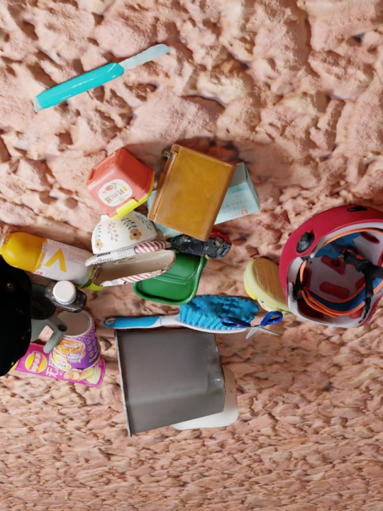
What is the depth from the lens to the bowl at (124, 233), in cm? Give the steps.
Edge pixels: (91, 242), (157, 230)
Actual size across the line of sight ≈ 11.5 cm
Apparent size = sqrt((157 - 91)^2 + (242 - 230)^2) = 67 px
Focal length ≈ 650 px
Depth = focal length * actual size / apparent size = 650 * 11.5 / 67 = 111.6 cm
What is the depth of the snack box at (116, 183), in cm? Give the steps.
Edge pixels: (102, 207), (151, 168)
Actual size across the line of sight ≈ 10.0 cm
Apparent size = sqrt((151 - 102)^2 + (207 - 168)^2) = 63 px
Depth = focal length * actual size / apparent size = 650 * 10.0 / 63 = 103.2 cm
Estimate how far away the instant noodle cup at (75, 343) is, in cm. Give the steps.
Edge pixels: (75, 312), (75, 369)
Actual size across the line of sight ≈ 11.9 cm
Apparent size = 369 - 312 = 57 px
Depth = focal length * actual size / apparent size = 650 * 11.9 / 57 = 135.7 cm
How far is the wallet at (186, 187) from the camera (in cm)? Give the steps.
Edge pixels: (205, 154), (175, 230)
Actual size across the line of sight ≈ 12.9 cm
Apparent size = sqrt((205 - 175)^2 + (230 - 154)^2) = 82 px
Depth = focal length * actual size / apparent size = 650 * 12.9 / 82 = 102.3 cm
